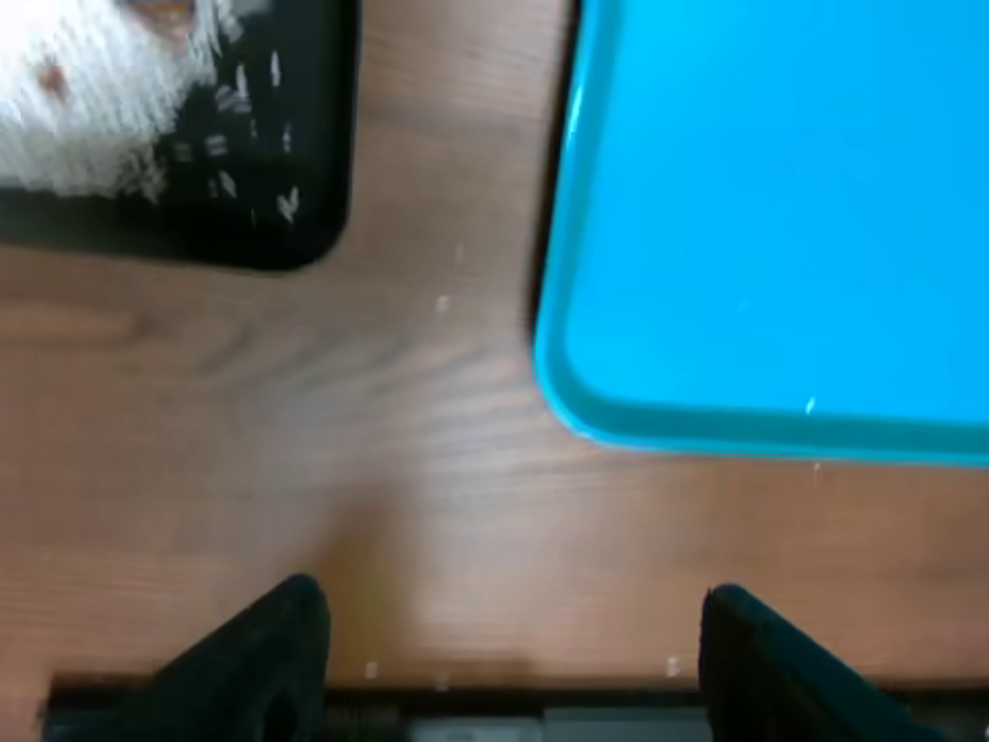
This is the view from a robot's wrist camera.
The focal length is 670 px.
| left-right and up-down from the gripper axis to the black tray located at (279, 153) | 8cm to the left and 4cm up |
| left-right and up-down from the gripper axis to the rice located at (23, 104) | 16cm to the left and 6cm up |
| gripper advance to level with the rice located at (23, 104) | 16cm |
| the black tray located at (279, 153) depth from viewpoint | 23cm |
